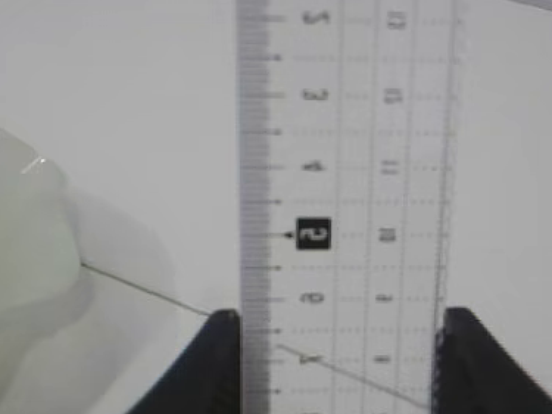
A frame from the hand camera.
(1) Assess if the spot at pixel (181, 208) is at a larger distance from the camera than the ruler seen at (348, 148).
Solution: yes
(2) Assess if the spot at pixel (21, 320) is at a larger distance from the camera than the spot at pixel (175, 89).
Solution: no
(3) Assess if the spot at pixel (119, 226) is at a larger distance from the camera than the spot at pixel (12, 40).
Solution: no
